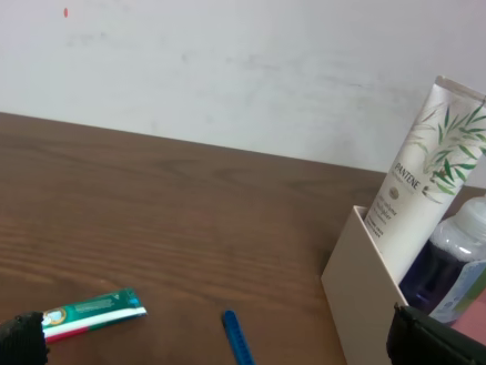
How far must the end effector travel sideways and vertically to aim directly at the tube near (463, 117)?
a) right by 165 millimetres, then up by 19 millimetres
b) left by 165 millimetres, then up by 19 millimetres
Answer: a
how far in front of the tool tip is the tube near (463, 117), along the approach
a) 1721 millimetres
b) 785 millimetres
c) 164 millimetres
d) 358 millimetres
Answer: c
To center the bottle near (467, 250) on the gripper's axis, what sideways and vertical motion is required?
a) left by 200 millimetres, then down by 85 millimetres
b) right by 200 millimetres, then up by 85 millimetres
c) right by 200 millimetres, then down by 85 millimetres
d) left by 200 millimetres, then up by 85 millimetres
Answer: c
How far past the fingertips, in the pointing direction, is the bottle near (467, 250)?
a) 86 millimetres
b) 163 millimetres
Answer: b
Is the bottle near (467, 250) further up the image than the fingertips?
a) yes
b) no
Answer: a
